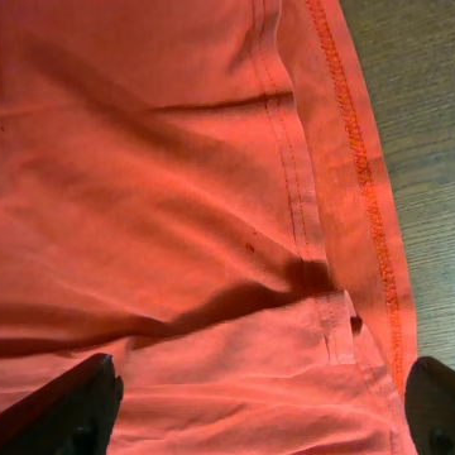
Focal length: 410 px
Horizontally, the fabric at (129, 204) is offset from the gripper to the left.
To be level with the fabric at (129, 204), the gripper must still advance 6.1 in.
